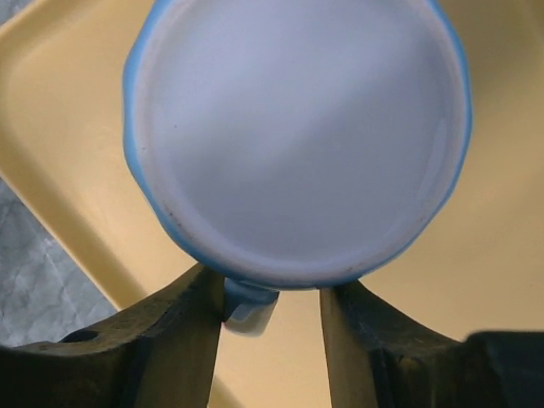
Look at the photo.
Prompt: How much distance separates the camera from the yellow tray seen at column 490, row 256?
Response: 19.1 cm

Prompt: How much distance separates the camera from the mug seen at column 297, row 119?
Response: 8.6 cm

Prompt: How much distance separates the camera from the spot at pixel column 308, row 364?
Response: 20.4 cm

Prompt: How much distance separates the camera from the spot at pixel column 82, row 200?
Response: 18.2 cm

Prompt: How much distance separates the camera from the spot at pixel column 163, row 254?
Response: 18.9 cm

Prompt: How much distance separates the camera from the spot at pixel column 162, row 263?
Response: 19.0 cm

